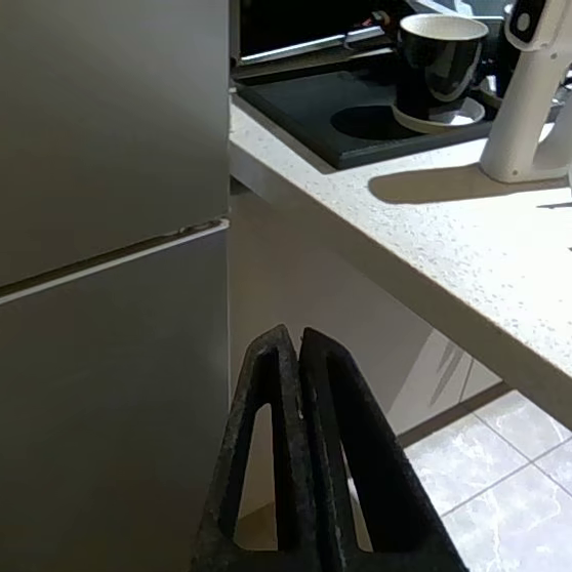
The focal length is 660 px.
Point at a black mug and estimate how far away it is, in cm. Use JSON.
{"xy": [440, 39], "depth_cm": 67.6}
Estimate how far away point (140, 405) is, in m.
0.812
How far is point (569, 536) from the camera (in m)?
1.376
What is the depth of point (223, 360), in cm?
84.7
